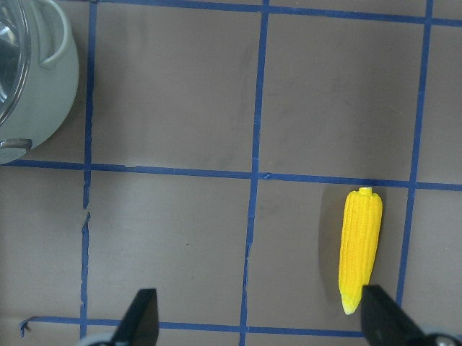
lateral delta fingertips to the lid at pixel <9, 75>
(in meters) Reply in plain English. The left-right offset of the lid at pixel <9, 75> with respect to the end effector is 0.304 meters left.
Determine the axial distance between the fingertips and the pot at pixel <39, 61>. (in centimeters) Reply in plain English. The along-axis distance from the fingertips to the pot at pixel <39, 61> works out to 21.1 centimeters.
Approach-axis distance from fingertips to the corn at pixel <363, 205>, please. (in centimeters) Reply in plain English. Projected onto the approach axis, the distance from the fingertips to the corn at pixel <363, 205> comes to 29.8 centimeters.
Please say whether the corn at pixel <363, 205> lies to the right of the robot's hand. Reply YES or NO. YES
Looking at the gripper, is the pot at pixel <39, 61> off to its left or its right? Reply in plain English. The side of the gripper that the pot at pixel <39, 61> is on is the left.
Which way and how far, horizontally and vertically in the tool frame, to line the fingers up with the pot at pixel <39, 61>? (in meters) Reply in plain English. To line the gripper up with the pot at pixel <39, 61> in its own frame, it should move 0.220 meters left and 0.157 meters up.
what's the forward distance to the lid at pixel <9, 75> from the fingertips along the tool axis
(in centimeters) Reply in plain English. The approach-axis offset between the TCP and the lid at pixel <9, 75> is 28.6 centimeters.
